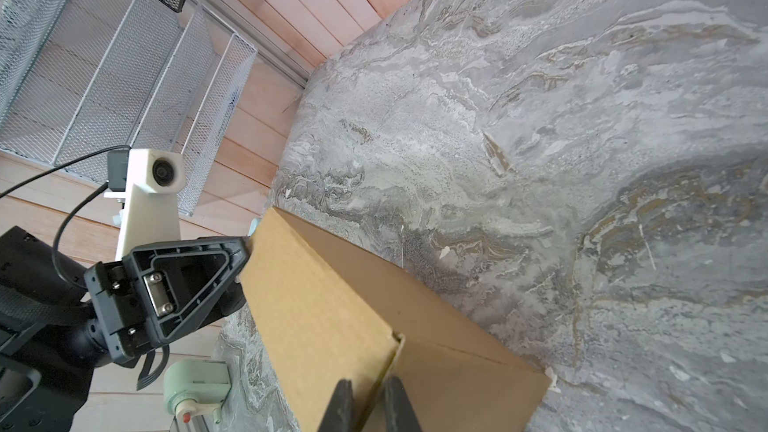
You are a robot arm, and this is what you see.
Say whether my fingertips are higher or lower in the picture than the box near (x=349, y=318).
lower

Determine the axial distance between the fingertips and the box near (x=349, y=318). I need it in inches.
approx. 0.9 inches

